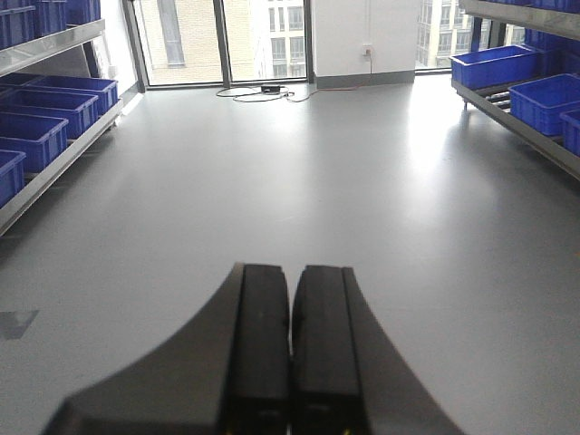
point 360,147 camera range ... 9.2 ft
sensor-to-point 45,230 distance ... 6.8 ft
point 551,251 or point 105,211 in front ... point 551,251
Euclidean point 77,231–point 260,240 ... 2.9 ft
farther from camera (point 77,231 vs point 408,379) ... point 77,231
